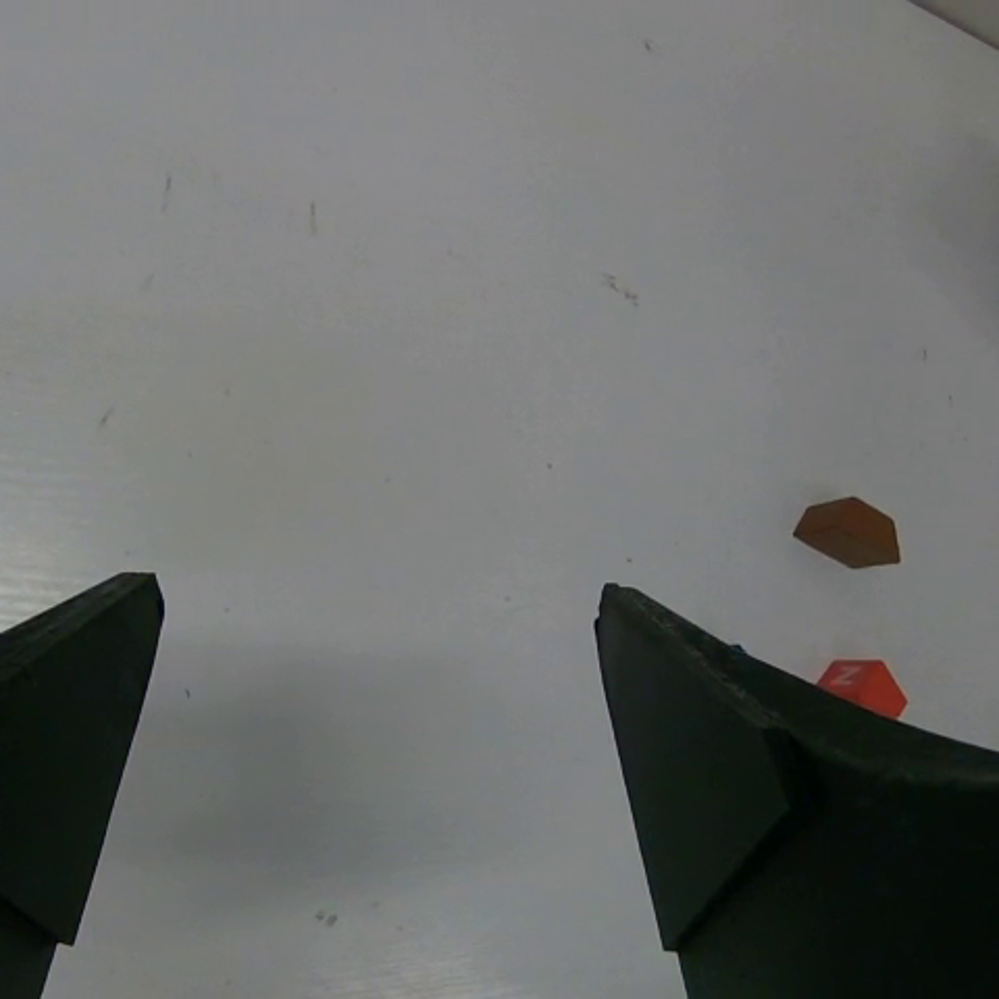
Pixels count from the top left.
**Suppose the fingers open to 2 centimeters. Is the brown block at x=852, y=531 narrow enough to slip between them?
(A) Yes
(B) No**
(B) No

**In image coordinates, must the brown block at x=852, y=531 move up or down to reach the red cube at x=860, y=681?
(A) up
(B) down**
(B) down

**Would moving the red cube at x=860, y=681 left or right bring it to the horizontal centre of the image?
(A) left
(B) right**
(A) left

